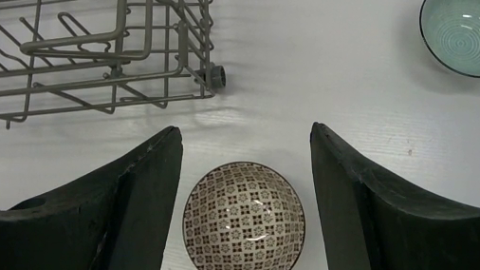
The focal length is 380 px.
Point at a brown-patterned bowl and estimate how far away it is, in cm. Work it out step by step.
Position in the image: (243, 215)
Edges: (183, 226), (304, 226)
Size in the image = 304 - 183 = 121 px
Real size: about 11.6 cm
Depth = focal length * real size / size in the image = 380 * 11.6 / 121 = 36.4 cm
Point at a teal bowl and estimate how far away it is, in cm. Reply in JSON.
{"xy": [479, 25], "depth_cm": 40.3}
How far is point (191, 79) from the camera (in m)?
0.432
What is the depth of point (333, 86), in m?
0.432
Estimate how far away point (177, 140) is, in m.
0.141
